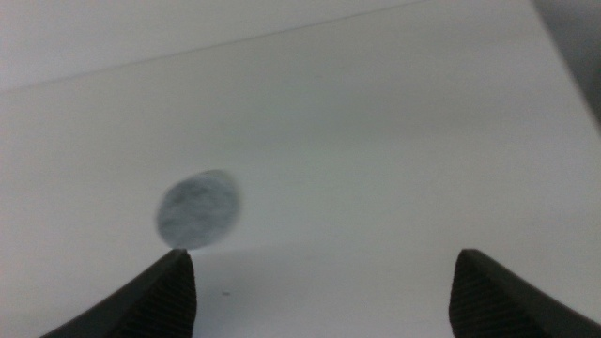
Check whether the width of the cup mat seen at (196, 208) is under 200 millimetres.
yes
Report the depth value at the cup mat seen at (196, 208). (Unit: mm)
about 455 millimetres
